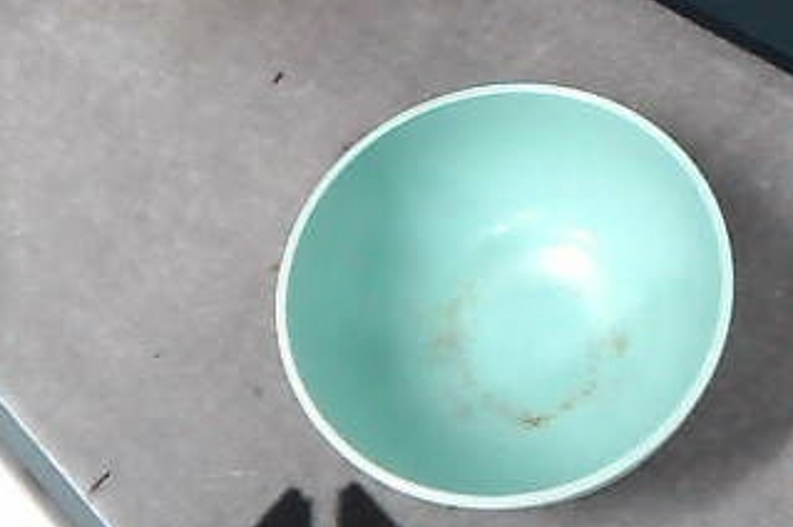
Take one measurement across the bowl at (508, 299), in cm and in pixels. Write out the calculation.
Physical span ≈ 11.9 cm
Edges: (277, 297), (734, 297)
Apparent span = 734 - 277 = 457 px
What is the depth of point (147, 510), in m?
0.360
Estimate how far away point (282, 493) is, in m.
0.350
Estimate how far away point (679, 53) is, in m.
0.366
